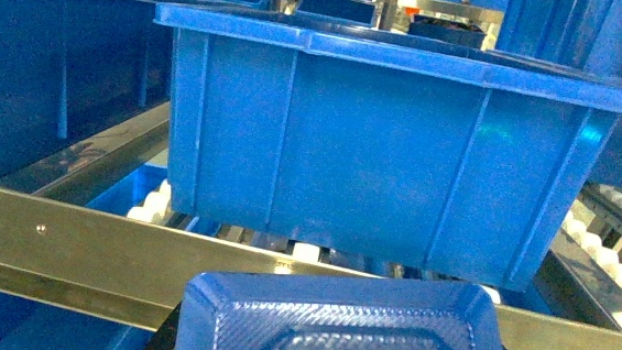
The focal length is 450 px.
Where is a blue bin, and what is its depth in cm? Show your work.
Position in the image: (383, 145)
Endpoints: (172, 97), (579, 187)
Apparent size = sqrt((579 - 172)**2 + (187 - 97)**2) = 417 px
Actual size ~ 31.5 cm
Depth = focal length * actual size / apparent size = 450 * 31.5 / 417 = 34.0 cm
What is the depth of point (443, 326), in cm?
6.7
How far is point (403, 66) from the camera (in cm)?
29.7
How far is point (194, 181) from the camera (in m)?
0.37
